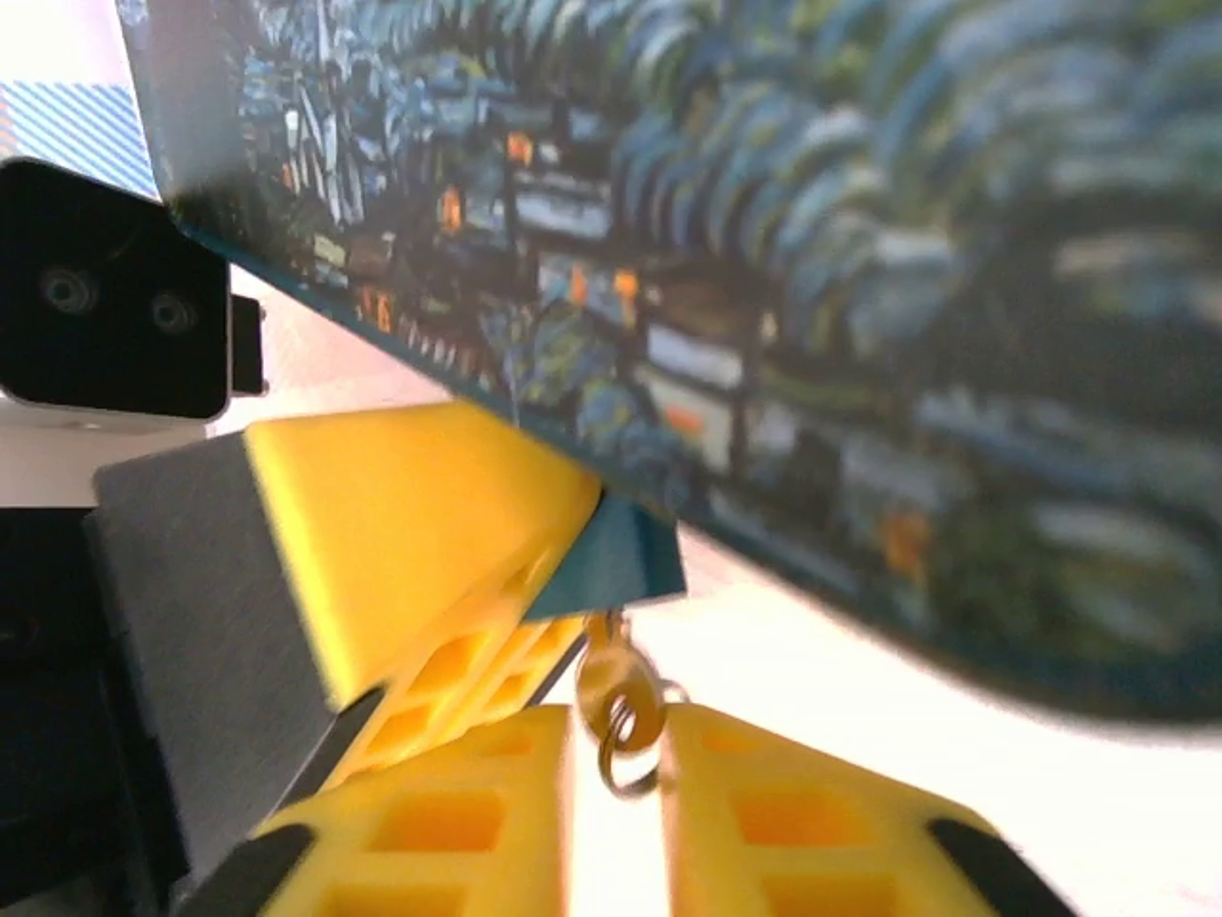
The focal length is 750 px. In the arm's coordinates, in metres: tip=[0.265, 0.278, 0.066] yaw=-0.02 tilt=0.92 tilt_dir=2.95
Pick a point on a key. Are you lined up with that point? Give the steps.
Key: pixel (615, 673)
Spot straight below the gripper: (614, 744)
Error right in the image: about -0.002 m
Error up in the image: about 0.009 m
Image right, in the arm's axes = (cos(yaw), sin(yaw)) = (cos(-0.02), sin(-0.02)) = (1.000, -0.020)
Image up, in the arm's axes = (-sin(yaw), cos(yaw)) = (0.020, 1.000)
Move = error right * image right + error up * image up = -0.002 * (1.000, -0.020) + 0.009 * (0.020, 1.000) = (-0.002, 0.009) m
Goal = tip + move = (0.265, 0.278) + (-0.002, 0.009) = (0.263, 0.287) m
Length of the move = sqrt((-0.002)^2 + 0.009^2) = 0.009 m
Lined up (within 0.02 m)? 0.009 < 0.02, so yes
